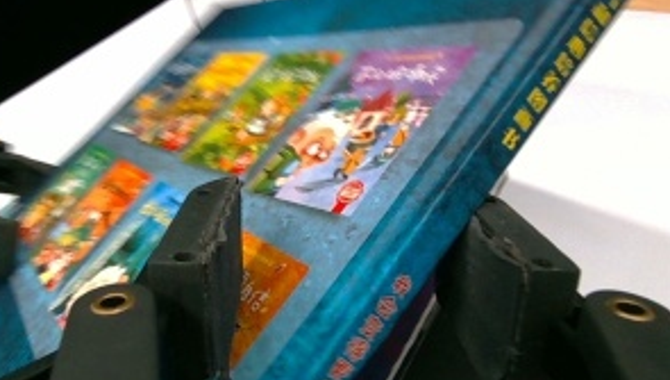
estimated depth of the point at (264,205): 12.7 centimetres
